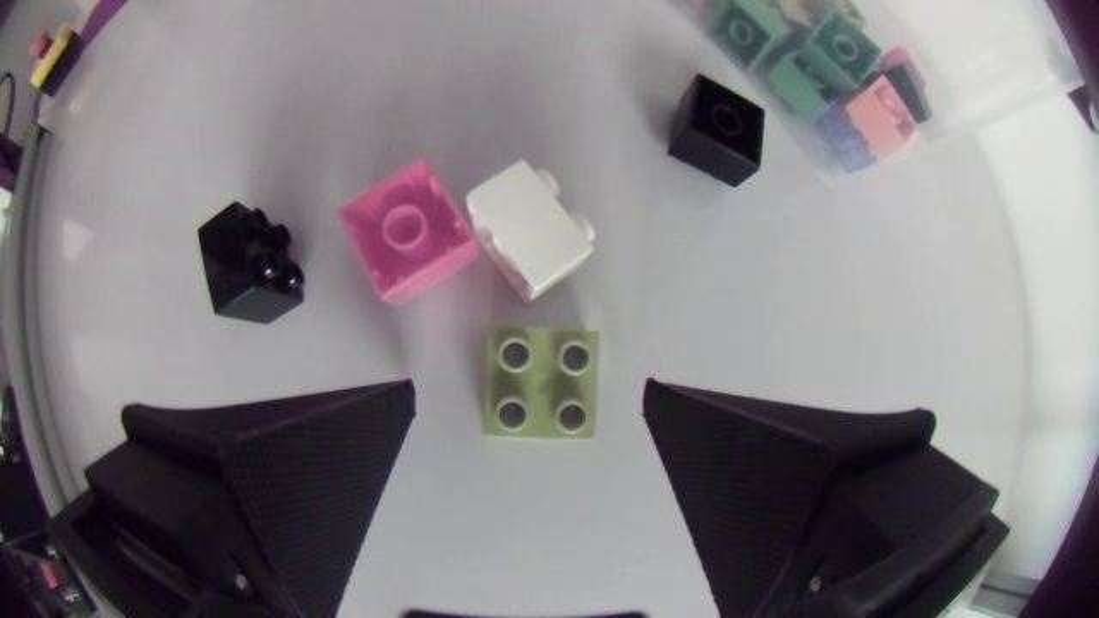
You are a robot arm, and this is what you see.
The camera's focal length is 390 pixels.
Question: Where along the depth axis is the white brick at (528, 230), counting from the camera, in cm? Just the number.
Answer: 10.0

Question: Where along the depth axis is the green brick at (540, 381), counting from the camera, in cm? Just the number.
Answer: 10.3

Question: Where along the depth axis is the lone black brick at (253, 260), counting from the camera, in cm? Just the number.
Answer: 9.3

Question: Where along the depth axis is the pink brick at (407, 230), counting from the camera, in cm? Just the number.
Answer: 11.0

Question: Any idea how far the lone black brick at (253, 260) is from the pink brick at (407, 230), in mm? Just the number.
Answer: 49

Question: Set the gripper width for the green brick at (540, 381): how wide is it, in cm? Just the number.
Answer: 3.0

